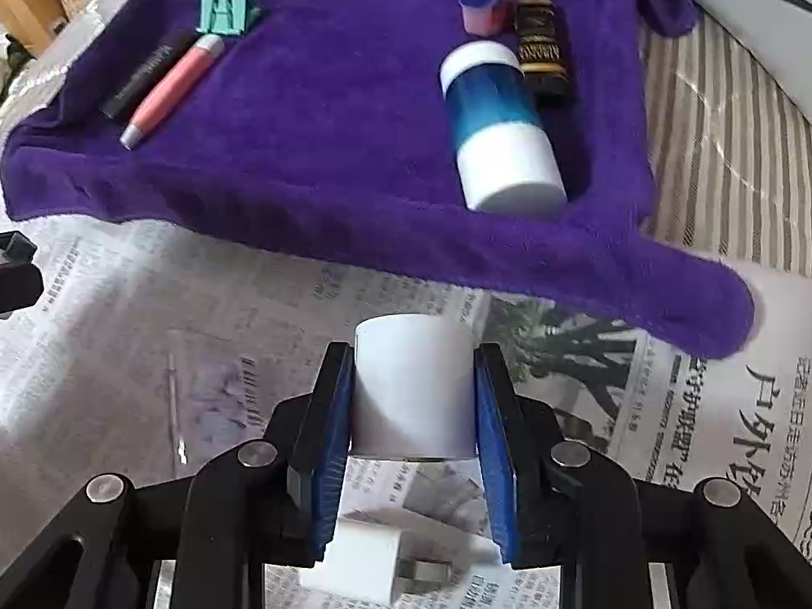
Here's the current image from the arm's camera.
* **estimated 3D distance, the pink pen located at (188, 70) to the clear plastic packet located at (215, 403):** 8.0in
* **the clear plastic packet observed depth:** 6.2in
